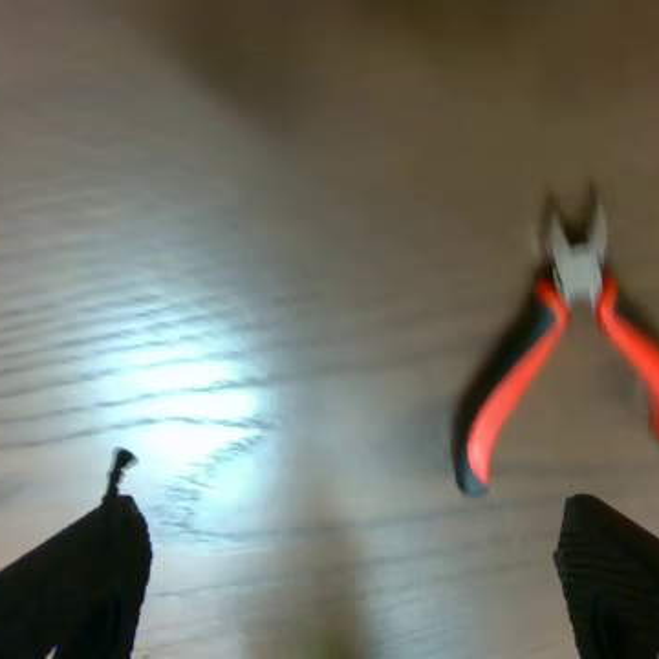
Operator: If this photo were rotated 360 degrees, which side would the pliers at (x=572, y=280) be on, left or right?
A. left B. right
Robot: B
Operator: Suppose the pliers at (x=572, y=280) gets bumped rightward in the photo. Does that move it toward the centre?
A. no B. yes
Robot: A
